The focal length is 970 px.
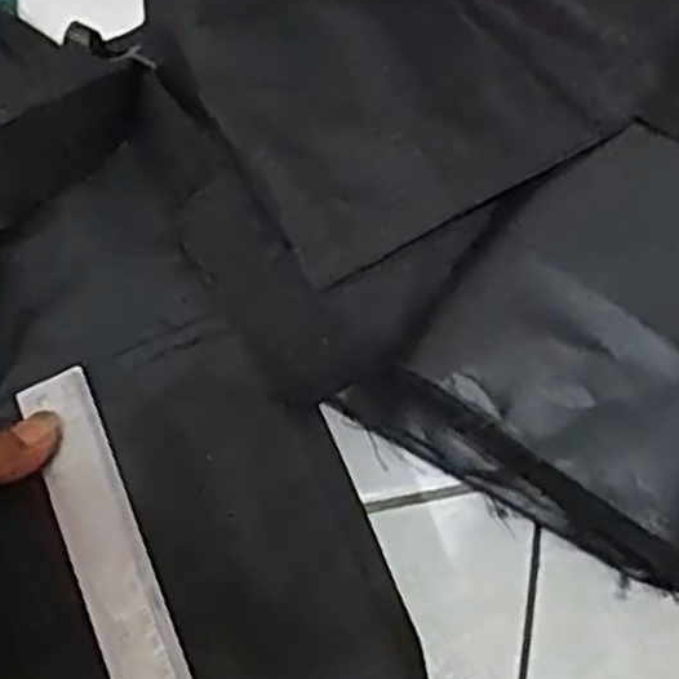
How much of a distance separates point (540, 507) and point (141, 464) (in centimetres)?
16.6

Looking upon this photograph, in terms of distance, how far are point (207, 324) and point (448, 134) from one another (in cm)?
13.6

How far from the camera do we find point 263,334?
40.2 cm

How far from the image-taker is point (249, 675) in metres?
0.363

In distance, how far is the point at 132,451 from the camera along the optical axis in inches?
15.11

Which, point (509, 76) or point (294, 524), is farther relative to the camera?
point (509, 76)

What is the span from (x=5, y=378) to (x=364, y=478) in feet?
0.512

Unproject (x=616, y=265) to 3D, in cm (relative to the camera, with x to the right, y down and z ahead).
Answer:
(11.3, -3.1, 40.3)

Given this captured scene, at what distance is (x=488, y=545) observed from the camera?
0.421 m

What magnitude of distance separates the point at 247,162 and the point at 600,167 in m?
0.152

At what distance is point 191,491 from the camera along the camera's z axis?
383 mm

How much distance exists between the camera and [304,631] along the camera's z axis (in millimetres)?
371

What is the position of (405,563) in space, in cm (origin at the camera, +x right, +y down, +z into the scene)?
(2.7, 9.4, 41.7)

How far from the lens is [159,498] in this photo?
0.381 metres

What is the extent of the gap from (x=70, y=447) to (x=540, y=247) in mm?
207

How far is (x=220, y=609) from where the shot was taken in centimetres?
36.9

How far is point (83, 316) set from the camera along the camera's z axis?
0.397m

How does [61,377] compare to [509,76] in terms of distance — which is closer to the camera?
[61,377]

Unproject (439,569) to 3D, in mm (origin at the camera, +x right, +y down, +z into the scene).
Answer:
(42, 97, 418)

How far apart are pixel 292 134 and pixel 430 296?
0.094 metres

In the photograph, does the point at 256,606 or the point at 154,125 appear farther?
the point at 154,125
